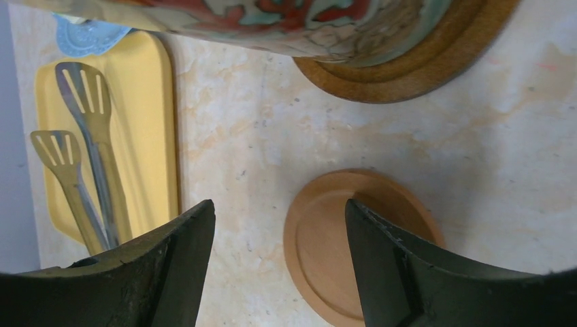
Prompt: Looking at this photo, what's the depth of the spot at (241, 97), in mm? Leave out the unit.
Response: 198

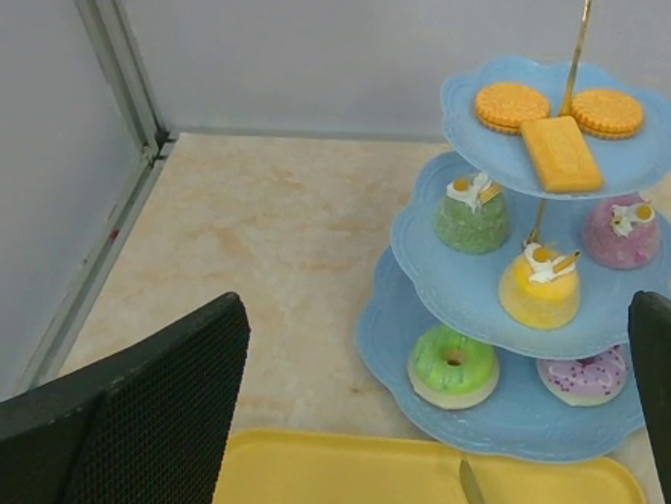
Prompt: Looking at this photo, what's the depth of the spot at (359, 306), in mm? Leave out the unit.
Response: 578

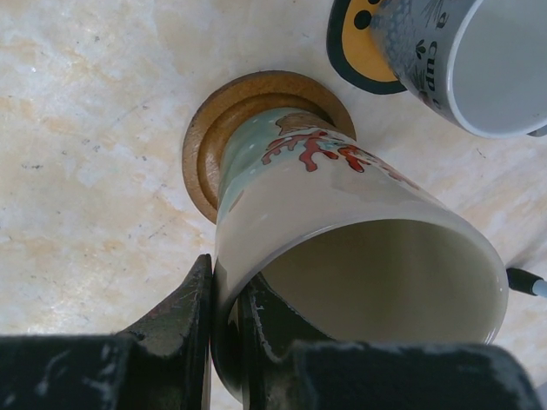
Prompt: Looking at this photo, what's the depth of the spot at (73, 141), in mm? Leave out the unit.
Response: 211

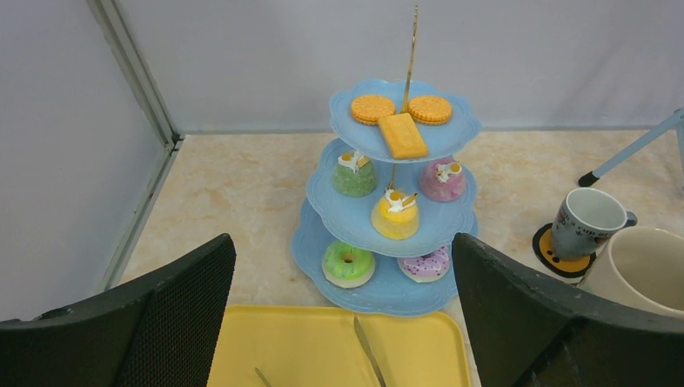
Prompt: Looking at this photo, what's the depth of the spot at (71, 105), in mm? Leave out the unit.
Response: 513

